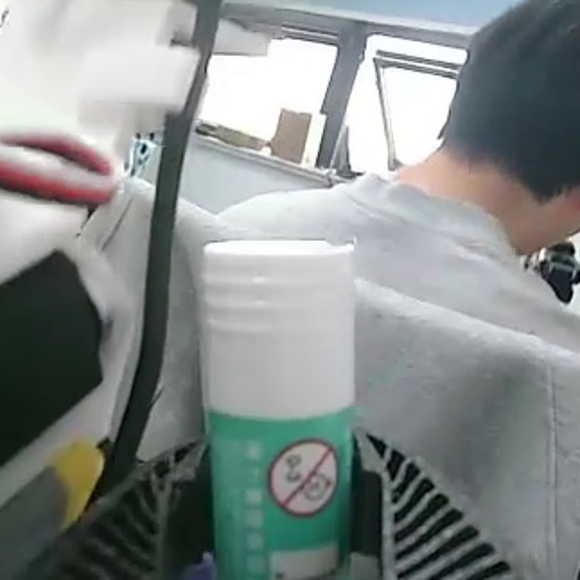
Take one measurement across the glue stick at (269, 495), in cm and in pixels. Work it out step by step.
Actual span ≈ 2.1 cm
Endpoints: (212, 495), (349, 495)
Apparent span = 349 - 212 = 137 px
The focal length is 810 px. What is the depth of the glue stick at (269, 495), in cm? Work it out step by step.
Distance from the camera = focal length * actual span / apparent span = 810 * 2.1 / 137 = 12.4 cm
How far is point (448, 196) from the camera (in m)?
0.606
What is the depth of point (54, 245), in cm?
11.5
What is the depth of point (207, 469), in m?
0.124
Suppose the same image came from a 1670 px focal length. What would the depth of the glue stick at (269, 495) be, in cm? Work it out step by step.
Distance from the camera = focal length * actual span / apparent span = 1670 * 2.1 / 137 = 25.6 cm
